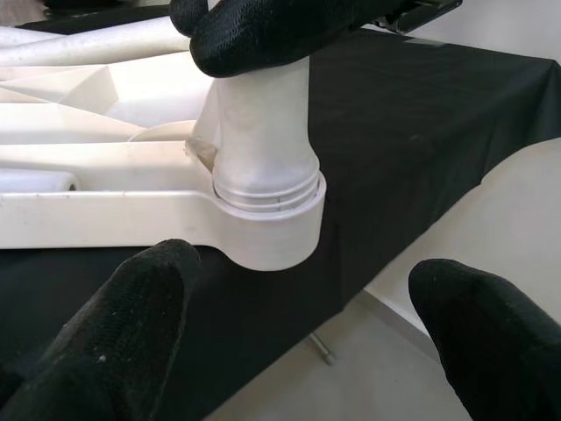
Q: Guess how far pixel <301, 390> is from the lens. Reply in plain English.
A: In camera coordinates, pixel <301, 390> has a depth of 810 mm.
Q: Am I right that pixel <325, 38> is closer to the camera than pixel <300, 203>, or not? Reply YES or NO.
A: YES.
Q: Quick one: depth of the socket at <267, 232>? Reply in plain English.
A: The depth at the socket at <267, 232> is 176 mm.
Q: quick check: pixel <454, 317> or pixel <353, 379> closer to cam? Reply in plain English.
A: Of pixel <454, 317> and pixel <353, 379>, the one in front from the camera's view is pixel <454, 317>.
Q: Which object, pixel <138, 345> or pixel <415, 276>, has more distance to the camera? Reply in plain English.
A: Of the two, pixel <138, 345> and pixel <415, 276>, the farther is pixel <415, 276>.
